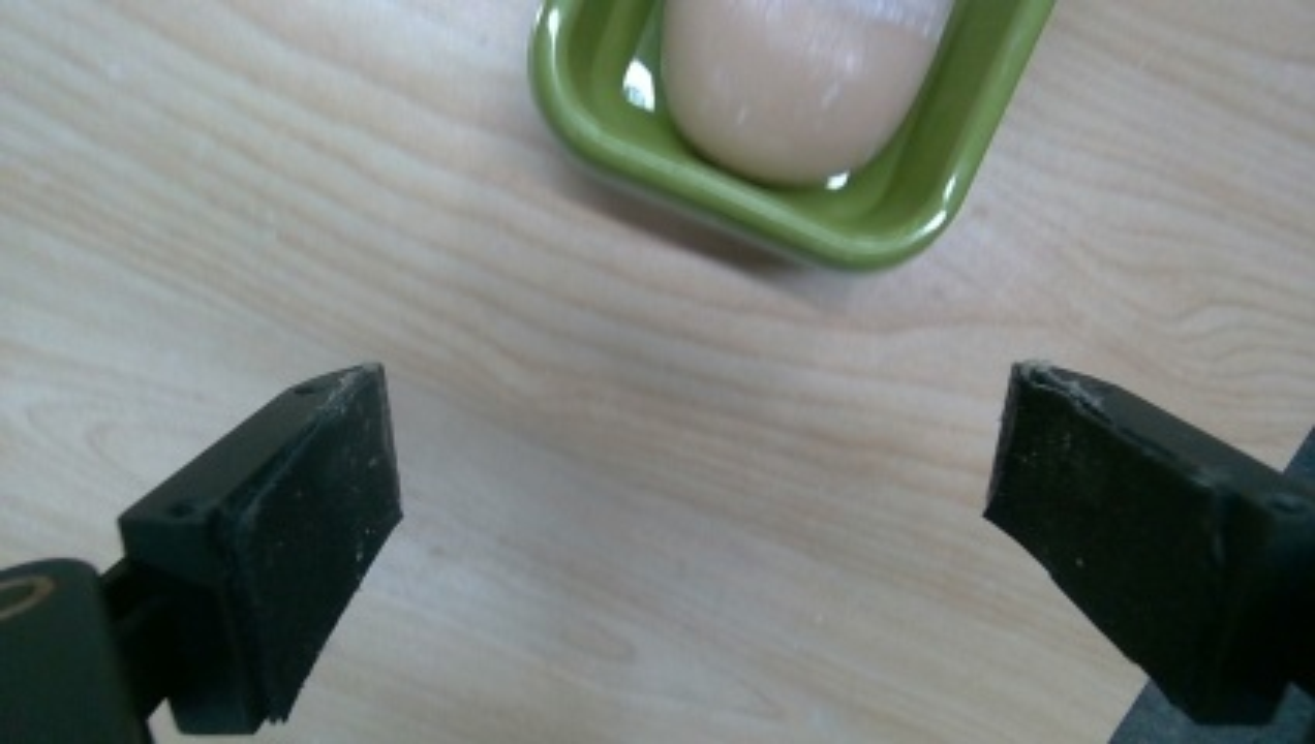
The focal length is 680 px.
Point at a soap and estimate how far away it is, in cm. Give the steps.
Pixel: (798, 79)
Endpoints: (665, 93), (916, 93)
Size in the image = 916 - 665 = 251 px
Physical size ≈ 5.1 cm
Depth = focal length * physical size / size in the image = 680 * 5.1 / 251 = 13.8 cm
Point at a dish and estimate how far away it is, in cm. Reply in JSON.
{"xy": [590, 125], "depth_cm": 13.1}
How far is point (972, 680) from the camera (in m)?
0.203
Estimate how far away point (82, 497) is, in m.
0.177
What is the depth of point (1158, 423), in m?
0.073
